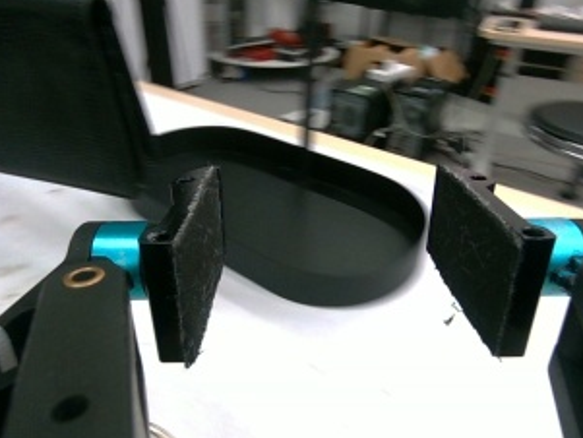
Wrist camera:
Seen from the camera, the spot at pixel <111, 270> lies at a depth of 74 millimeters.
The tray at <320, 229> sits 360 millimeters from the camera.
The spot at pixel <413, 417> is at a depth of 221 millimeters.
The spot at pixel <508, 351> appears at a camera distance of 84 millimeters.
Looking at the spot at pixel <138, 237> and the spot at pixel <547, 214>, the camera sits closer to the spot at pixel <138, 237>.
